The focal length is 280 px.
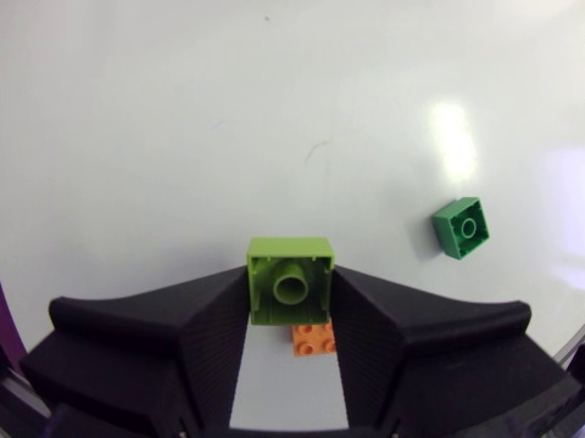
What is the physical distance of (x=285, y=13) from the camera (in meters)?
0.16

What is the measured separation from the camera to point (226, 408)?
69mm

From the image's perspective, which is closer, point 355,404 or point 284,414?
point 355,404

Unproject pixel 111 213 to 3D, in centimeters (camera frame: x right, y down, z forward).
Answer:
(-12.6, -0.2, 16.4)

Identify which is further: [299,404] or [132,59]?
[299,404]

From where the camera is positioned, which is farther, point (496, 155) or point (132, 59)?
point (496, 155)

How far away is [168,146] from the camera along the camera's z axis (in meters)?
0.16

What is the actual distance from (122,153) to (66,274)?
112mm

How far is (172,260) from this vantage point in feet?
0.55

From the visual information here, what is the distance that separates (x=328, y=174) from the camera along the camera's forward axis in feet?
0.56

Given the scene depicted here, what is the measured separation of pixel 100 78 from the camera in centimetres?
15.4

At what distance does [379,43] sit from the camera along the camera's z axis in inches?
6.48

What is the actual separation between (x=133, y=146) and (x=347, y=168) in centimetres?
14.5

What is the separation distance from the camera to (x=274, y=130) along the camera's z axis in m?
0.17

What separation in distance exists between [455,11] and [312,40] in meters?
0.15

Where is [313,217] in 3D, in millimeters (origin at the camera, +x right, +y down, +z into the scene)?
(13, -1, 172)

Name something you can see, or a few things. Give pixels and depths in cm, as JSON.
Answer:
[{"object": "lime green brick", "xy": [290, 282], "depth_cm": 10.5}, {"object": "orange brick", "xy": [313, 338], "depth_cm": 15.9}]

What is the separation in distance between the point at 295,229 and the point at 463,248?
0.12m
